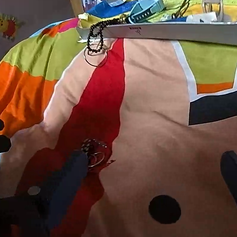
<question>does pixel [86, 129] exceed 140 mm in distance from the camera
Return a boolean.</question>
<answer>True</answer>
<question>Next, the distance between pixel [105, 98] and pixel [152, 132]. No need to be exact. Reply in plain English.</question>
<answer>The 3D distance between pixel [105, 98] and pixel [152, 132] comes to 106 mm.</answer>
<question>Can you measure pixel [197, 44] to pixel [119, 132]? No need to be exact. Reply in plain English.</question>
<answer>The distance separating pixel [197, 44] and pixel [119, 132] is roughly 168 mm.</answer>
